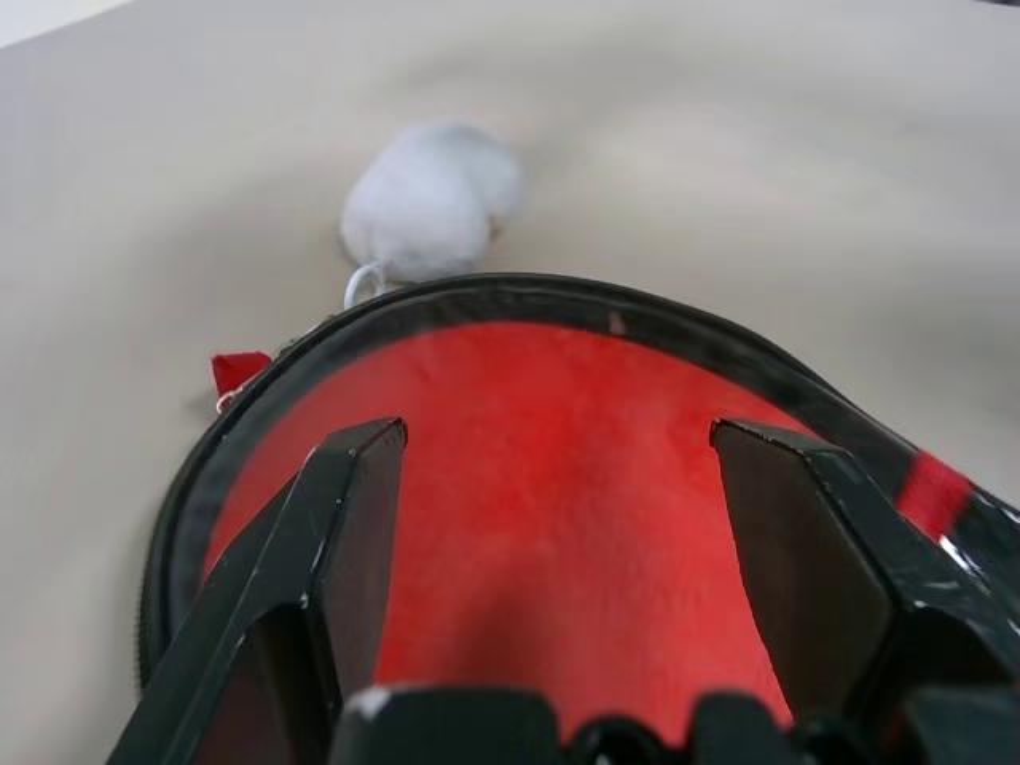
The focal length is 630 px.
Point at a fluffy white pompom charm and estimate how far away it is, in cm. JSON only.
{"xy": [426, 211], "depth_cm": 22.3}
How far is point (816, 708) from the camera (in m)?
0.069
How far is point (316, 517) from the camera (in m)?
0.068
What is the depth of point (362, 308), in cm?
19.5
